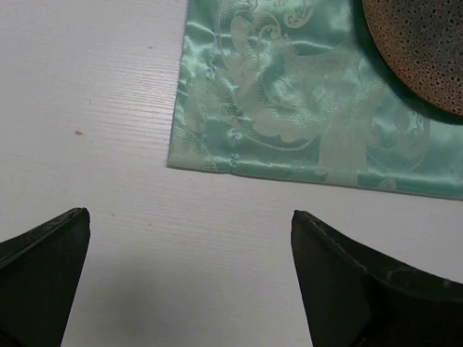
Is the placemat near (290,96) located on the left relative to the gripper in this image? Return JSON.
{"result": false}
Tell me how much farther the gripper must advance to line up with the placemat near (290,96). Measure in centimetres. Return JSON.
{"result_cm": 19.3}
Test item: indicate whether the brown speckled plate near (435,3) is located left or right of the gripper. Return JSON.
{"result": "right"}
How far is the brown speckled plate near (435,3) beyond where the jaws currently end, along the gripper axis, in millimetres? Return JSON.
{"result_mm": 275}
